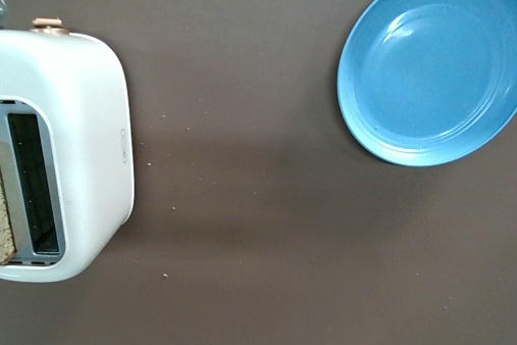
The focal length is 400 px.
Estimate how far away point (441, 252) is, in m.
0.512
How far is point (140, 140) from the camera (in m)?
0.484
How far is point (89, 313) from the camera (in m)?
0.587
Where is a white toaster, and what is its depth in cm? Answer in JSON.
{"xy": [80, 115], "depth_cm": 33.0}
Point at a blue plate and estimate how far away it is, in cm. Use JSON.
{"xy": [437, 63], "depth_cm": 42.5}
